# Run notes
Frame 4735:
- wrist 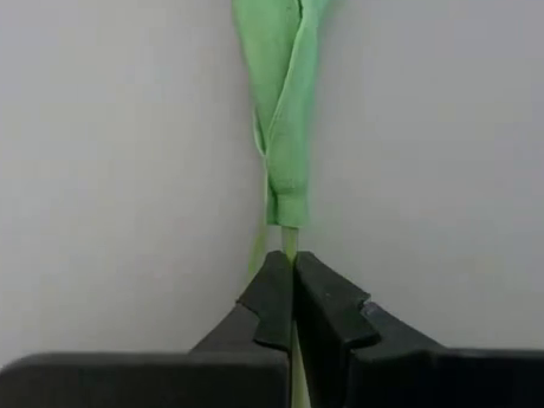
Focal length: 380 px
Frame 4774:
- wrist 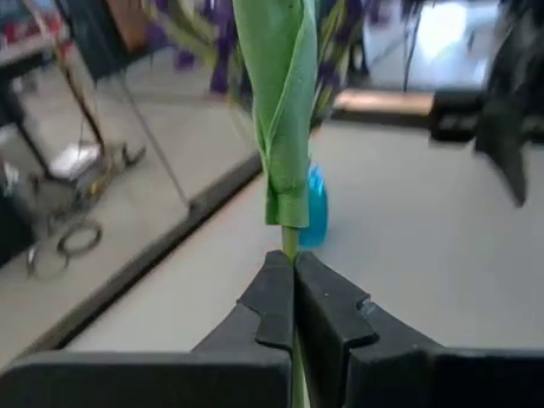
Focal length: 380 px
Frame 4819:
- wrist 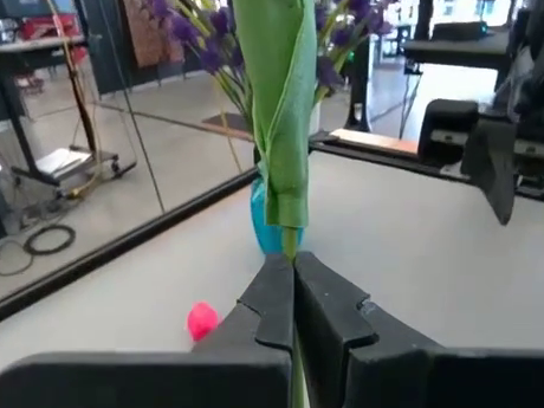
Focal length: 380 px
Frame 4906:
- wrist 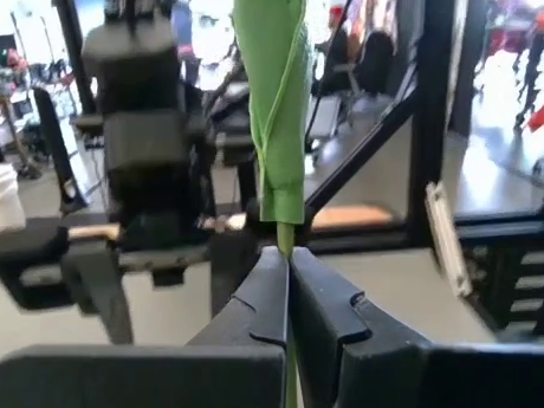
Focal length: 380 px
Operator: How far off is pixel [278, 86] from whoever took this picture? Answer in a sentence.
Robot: Pixel [278, 86] is at a depth of 4.0 in.
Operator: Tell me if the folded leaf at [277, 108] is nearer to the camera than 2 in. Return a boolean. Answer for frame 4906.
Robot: False
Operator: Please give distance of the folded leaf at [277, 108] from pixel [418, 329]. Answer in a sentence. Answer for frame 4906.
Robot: The estimated distance from pixel [418, 329] to the folded leaf at [277, 108] is 15.6 in.
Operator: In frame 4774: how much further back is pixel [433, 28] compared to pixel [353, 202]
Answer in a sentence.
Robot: Pixel [433, 28] sits deeper in the scene than pixel [353, 202], by 123.4 in.
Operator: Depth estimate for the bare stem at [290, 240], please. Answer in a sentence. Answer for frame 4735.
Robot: The depth at the bare stem at [290, 240] is 5.5 in.
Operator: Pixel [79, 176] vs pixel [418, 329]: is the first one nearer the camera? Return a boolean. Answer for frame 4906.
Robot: False
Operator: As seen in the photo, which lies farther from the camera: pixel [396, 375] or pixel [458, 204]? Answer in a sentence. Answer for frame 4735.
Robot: Of pixel [396, 375] and pixel [458, 204], the more distant from the viewpoint is pixel [458, 204].
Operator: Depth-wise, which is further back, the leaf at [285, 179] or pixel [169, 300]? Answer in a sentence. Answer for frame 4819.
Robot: Comparing the leaf at [285, 179] with pixel [169, 300], the object at greater depth is pixel [169, 300].
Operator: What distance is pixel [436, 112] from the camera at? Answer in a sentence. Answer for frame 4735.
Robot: From where the picture was taken, pixel [436, 112] is about 6.0 in away.
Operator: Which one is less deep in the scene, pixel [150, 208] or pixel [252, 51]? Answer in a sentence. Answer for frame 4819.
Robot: For pixel [150, 208] versus pixel [252, 51], closer to the camera is pixel [252, 51].
